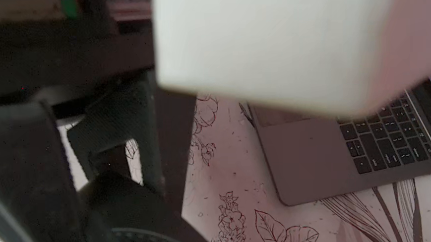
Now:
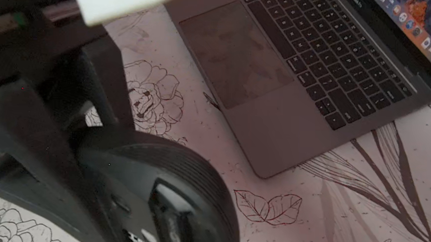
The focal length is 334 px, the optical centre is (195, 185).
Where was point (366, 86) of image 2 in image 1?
[395, 138]
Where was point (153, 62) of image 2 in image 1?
hidden
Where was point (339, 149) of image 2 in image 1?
[361, 194]
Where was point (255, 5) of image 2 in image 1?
hidden
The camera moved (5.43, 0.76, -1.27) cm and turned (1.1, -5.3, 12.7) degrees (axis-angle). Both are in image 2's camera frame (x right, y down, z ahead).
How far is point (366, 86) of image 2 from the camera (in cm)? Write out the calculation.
In image 1: (395, 138)
Lens distortion: small, but non-square pixels can throw off triangulation
Depth by eye ≈ 36.6 cm
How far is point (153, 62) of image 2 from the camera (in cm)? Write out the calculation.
In image 1: hidden, so can't triangulate
Depth by eye ≈ 40.6 cm
